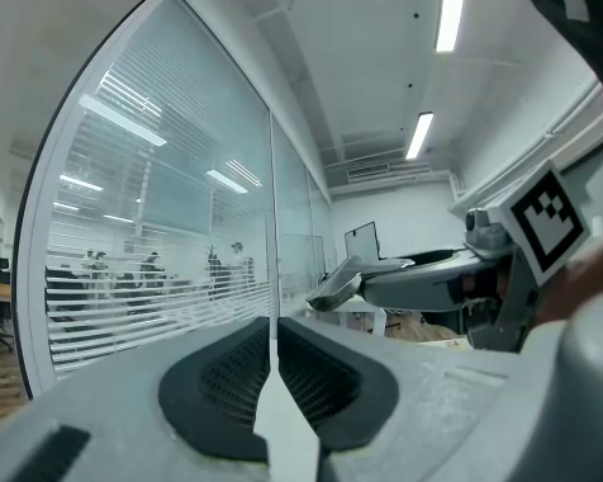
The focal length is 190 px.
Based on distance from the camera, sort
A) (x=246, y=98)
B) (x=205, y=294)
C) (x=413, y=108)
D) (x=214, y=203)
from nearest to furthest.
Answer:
1. (x=205, y=294)
2. (x=214, y=203)
3. (x=246, y=98)
4. (x=413, y=108)

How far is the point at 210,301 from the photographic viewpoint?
647mm

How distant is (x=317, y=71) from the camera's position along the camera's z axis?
1.78 meters

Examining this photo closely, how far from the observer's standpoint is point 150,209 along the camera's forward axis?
435 mm

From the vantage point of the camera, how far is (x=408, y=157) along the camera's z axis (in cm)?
296.8

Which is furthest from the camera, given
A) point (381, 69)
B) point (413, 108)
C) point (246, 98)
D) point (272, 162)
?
point (413, 108)

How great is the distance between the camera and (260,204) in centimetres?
106.9

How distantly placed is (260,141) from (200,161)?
0.61 m

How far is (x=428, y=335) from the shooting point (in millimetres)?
2414

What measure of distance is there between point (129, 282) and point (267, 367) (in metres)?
0.49

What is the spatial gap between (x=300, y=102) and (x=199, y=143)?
7.560ft

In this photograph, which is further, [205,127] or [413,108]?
[413,108]

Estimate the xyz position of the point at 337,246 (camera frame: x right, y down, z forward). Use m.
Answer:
(0.794, 0.128, 4.222)

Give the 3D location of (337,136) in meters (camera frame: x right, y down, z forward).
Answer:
(0.657, -1.778, 3.023)

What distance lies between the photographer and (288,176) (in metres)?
1.57

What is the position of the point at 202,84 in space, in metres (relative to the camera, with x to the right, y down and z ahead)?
(-0.415, -0.685, 0.608)

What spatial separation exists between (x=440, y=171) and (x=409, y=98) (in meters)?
1.86

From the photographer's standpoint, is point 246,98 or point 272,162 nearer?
point 246,98

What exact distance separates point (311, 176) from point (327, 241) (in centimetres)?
118.5

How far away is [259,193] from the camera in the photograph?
3.482 ft

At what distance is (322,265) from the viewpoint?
2.61 metres

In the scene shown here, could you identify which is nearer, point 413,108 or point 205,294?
point 205,294

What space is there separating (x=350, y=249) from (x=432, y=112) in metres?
2.67
